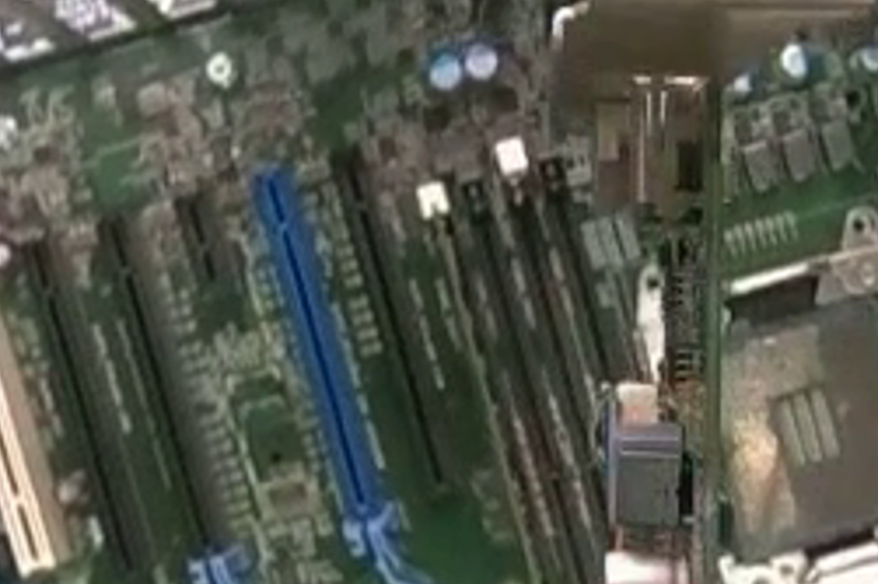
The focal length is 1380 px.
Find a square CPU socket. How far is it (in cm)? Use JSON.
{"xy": [820, 438], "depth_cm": 35.9}
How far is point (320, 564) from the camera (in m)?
0.356
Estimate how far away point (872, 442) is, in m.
0.358
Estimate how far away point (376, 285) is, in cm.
34.5
